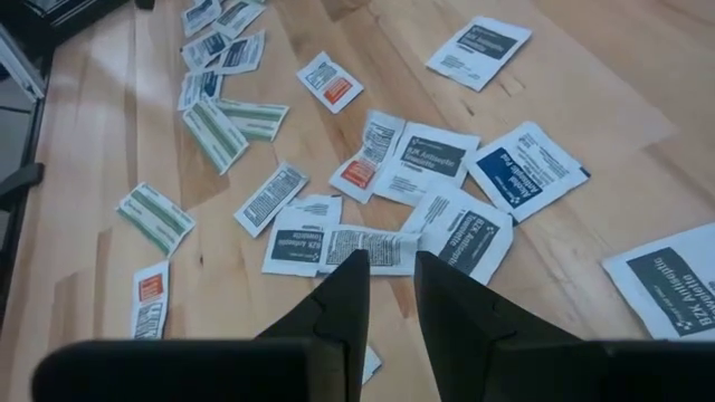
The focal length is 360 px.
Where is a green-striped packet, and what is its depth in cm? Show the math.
Position in the image: (150, 211)
Edges: (142, 233), (170, 201)
Apparent span = √((170 − 142)² + (233 − 201)²) = 43 px
Physical span ≈ 3.4 cm
Distance = focal length × physical span ÷ apparent span = 360 × 3.4 ÷ 43 = 28.5 cm
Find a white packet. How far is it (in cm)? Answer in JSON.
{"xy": [475, 54], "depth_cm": 25.5}
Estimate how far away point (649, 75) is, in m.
0.208
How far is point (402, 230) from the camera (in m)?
0.215
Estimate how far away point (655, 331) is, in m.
0.157
